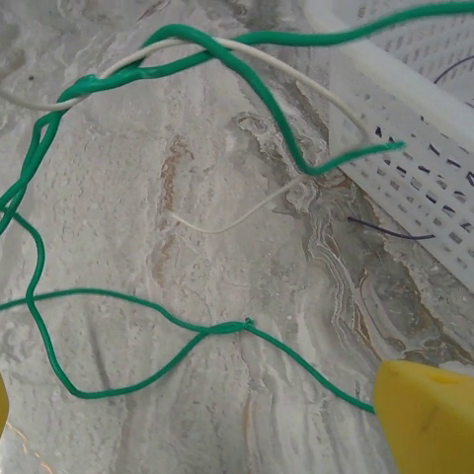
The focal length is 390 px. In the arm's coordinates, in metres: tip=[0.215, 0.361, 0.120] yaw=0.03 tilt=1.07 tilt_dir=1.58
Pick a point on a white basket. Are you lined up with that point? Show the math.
White basket: at (438, 188)
Spot straight below the gripper: (181, 444)
Error right in the picture ≈ 0.124 m
Error up in the picture ≈ 0.101 m
Picture right, in the arm's axes = (cos(yaw), sin(yaw)) = (cos(0.03), sin(0.03)) = (1.000, 0.030)
Picture up, in the arm's axes = (-sin(yaw), cos(yaw)) = (-0.030, 1.000)
Move = error right * picture right + error up * picture up = 0.124 * (1.000, 0.030) + 0.101 * (-0.030, 1.000) = (0.121, 0.105) m
New position = tip + move = (0.215, 0.361) + (0.121, 0.105) = (0.336, 0.466) m
Distance to move = sqrt(0.121^2 + 0.105^2) = 0.160 m
Lined up (within 0.02 m)? 0.160 >= 0.02, so no
